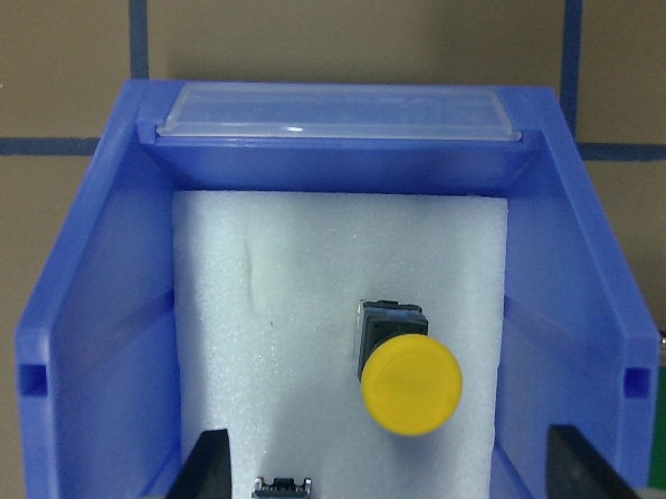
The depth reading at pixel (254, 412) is 0.27 m.
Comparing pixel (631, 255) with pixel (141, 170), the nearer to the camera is pixel (141, 170).
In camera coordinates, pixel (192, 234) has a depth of 0.27 m.
